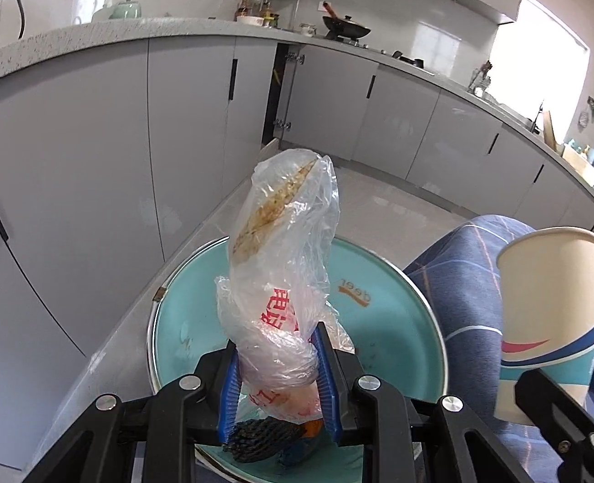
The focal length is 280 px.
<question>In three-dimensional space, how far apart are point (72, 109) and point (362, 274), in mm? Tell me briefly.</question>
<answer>Around 491 millimeters.</answer>
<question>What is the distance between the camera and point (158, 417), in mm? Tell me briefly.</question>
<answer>Its depth is about 55 millimeters.</answer>
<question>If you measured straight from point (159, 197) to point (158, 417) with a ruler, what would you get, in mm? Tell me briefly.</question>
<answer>approx 725 millimeters</answer>
